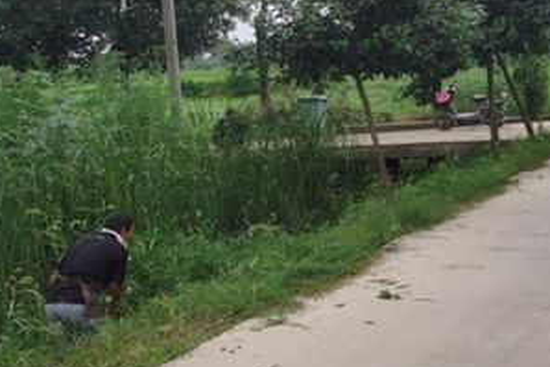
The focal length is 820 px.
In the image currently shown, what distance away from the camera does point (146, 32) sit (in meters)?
22.3

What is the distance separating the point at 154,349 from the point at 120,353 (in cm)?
19

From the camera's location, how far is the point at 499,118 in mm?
15579

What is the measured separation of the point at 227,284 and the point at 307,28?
11.7 feet

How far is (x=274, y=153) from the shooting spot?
30.1 ft

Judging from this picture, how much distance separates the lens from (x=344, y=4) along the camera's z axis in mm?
8485

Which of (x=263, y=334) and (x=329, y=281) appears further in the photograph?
(x=329, y=281)

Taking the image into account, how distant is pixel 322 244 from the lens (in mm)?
6779

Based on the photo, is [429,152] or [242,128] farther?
[429,152]

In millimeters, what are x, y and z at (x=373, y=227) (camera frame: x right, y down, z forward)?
(894, 403, 7468)

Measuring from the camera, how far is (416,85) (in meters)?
9.38

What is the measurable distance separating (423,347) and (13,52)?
1978 cm

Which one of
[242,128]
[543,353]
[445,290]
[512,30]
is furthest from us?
[512,30]

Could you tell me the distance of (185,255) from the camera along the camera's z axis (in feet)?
22.1

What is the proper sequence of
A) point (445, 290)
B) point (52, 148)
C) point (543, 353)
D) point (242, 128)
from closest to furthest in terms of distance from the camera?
1. point (543, 353)
2. point (445, 290)
3. point (52, 148)
4. point (242, 128)

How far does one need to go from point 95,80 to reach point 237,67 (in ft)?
6.33

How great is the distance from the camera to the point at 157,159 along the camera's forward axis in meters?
8.01

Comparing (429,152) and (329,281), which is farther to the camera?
(429,152)

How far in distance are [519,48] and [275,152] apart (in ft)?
15.8

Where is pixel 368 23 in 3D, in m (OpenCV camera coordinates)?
(0.96, -1.65, 8.56)

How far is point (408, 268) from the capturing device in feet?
20.4

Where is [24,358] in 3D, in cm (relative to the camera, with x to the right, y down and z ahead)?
(-145, 102, 476)

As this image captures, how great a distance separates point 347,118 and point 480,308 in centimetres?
549
